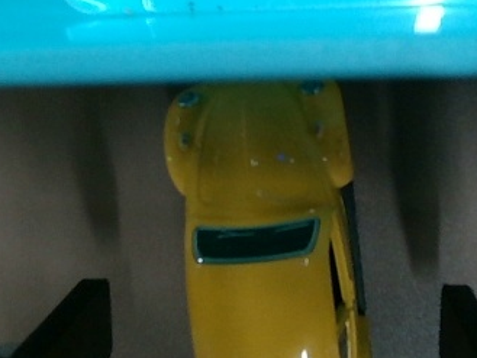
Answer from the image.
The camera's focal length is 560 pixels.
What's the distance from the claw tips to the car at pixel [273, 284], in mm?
40 mm

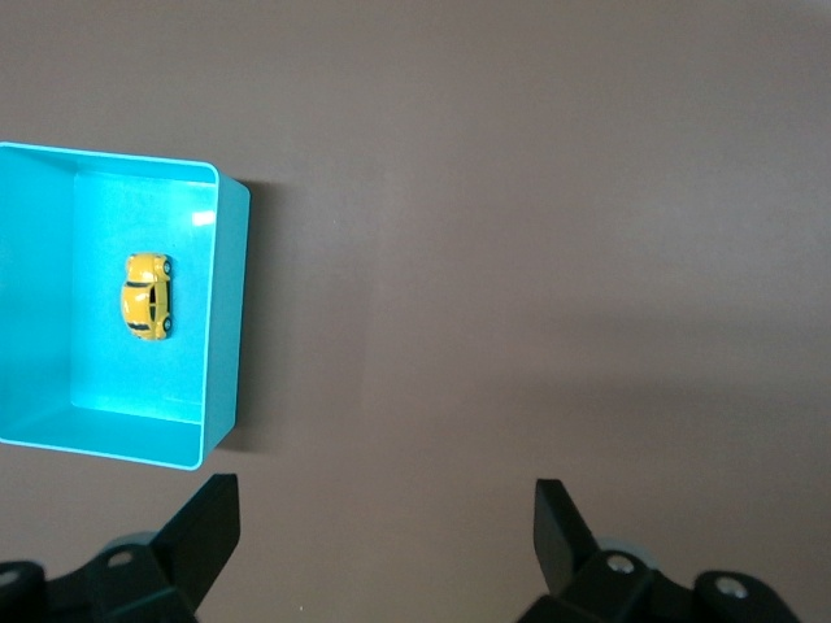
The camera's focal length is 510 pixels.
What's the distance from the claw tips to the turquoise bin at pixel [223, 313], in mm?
436 mm

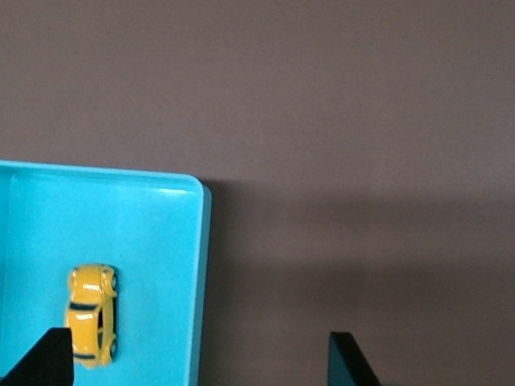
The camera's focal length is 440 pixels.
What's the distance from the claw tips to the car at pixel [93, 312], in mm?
292 mm

